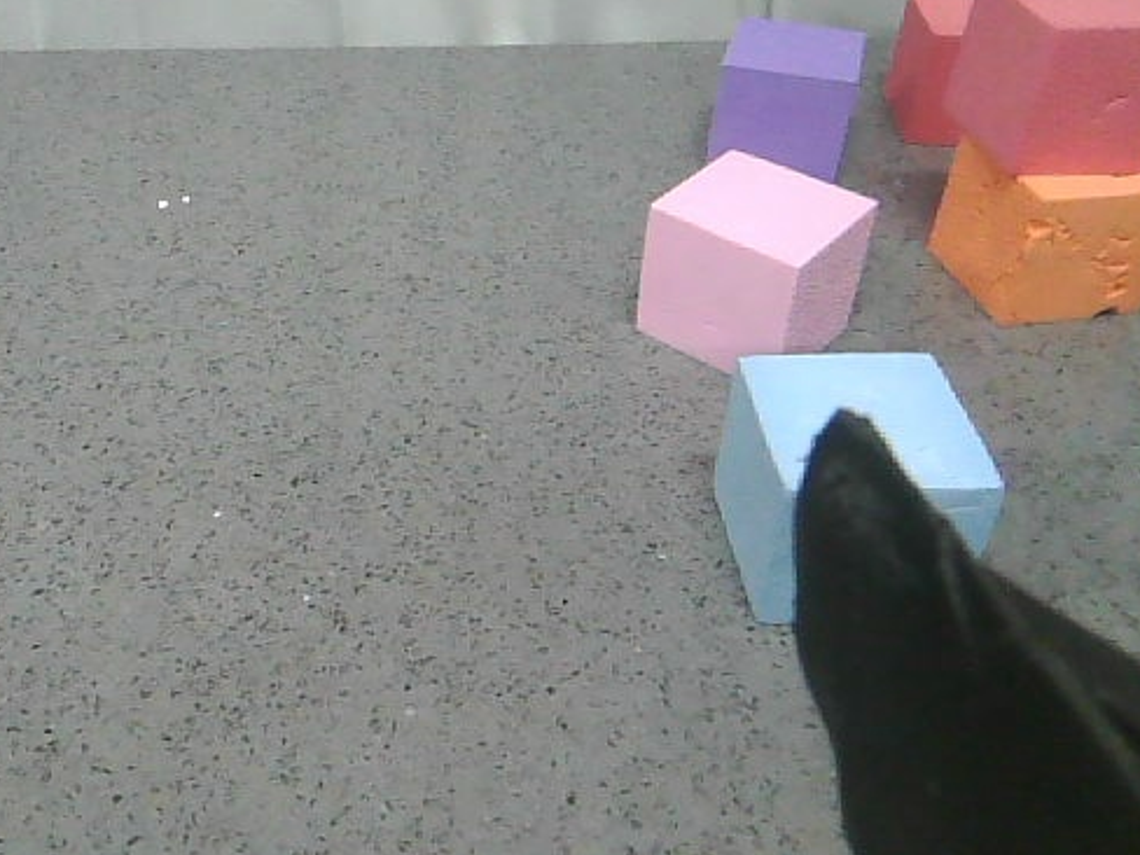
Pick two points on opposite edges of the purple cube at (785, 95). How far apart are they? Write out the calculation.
Physical size: about 6.0 cm
Endpoints: (721, 84), (854, 108)
Size in pixels = sqrt((854 - 721)^2 + (108 - 84)^2) = 135 px
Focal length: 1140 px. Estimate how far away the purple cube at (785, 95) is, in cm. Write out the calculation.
Depth = focal length * physical size / size in pixels = 1140 * 6.0 / 135 = 50.7 cm
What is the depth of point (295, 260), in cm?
51.4
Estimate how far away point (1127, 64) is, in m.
0.419
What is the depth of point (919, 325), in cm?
46.9
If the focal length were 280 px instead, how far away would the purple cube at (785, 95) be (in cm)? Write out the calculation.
Depth = focal length * physical size / size in pixels = 280 * 6.0 / 135 = 12.4 cm
